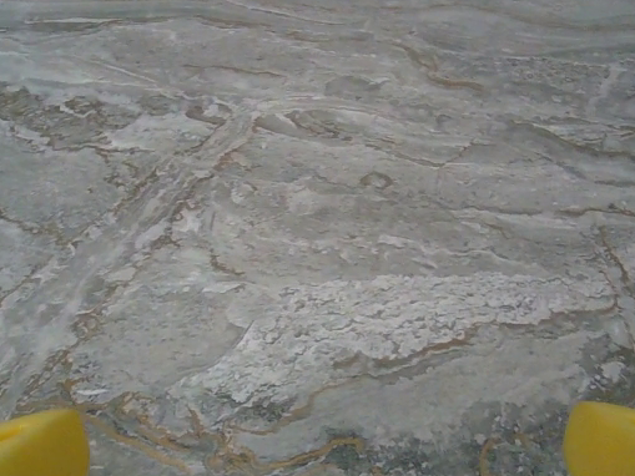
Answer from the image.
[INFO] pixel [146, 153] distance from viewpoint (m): 0.247
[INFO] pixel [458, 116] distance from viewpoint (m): 0.256
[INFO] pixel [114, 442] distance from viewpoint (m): 0.155
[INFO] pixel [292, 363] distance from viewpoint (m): 0.169
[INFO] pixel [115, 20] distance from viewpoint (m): 0.342
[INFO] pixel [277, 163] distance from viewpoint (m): 0.237
